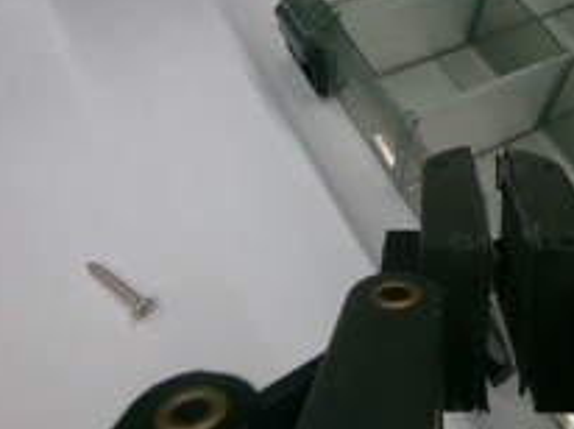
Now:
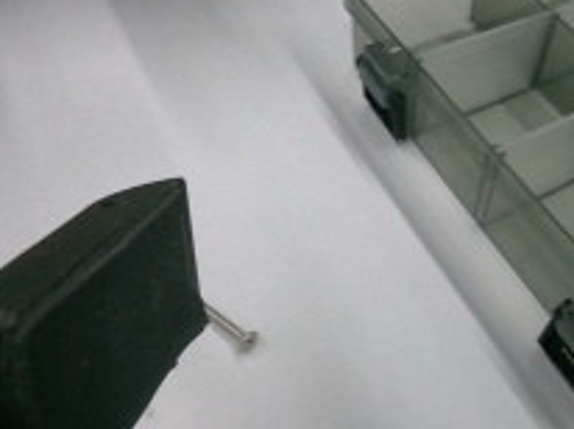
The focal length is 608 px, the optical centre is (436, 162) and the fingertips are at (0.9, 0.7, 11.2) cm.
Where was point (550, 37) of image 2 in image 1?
out of view
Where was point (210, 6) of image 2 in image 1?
out of view
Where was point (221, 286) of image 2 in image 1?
[120, 248]
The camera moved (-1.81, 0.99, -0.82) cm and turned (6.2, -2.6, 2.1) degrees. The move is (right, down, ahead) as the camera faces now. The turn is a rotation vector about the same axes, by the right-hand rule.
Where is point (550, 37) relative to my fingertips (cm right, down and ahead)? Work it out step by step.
Match in image 1: out of view, so can't triangulate
Estimated depth ≈ 24.2 cm
Right of the camera = (x - centre x) × depth / focal length = (550 - 436) × 24.2 / 608 = 4.5 cm
Down from the camera = (y - centre y) × depth / focal length = (37 - 162) × 24.2 / 608 = -5.0 cm
From the fingertips = (right, down, depth) - fingertips = (4.5, -5.0, 24.2) - (0.9, 0.7, 11.2) = (3.6, -5.7, 13.0) cm
Between the fingers? no
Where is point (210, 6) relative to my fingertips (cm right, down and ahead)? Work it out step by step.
Match in image 1: out of view, so can't triangulate
Estimated depth ≈ 28.2 cm
Right of the camera = (x - centre x) × depth / focal length = (210 - 436) × 28.2 / 608 = -10.5 cm
Down from the camera = (y - centre y) × depth / focal length = (6 - 162) × 28.2 / 608 = -7.2 cm
From the fingertips = (right, down, depth) - fingertips = (-10.5, -7.2, 28.2) - (0.9, 0.7, 11.2) = (-11.4, -7.9, 17.0) cm
Between the fingers? no
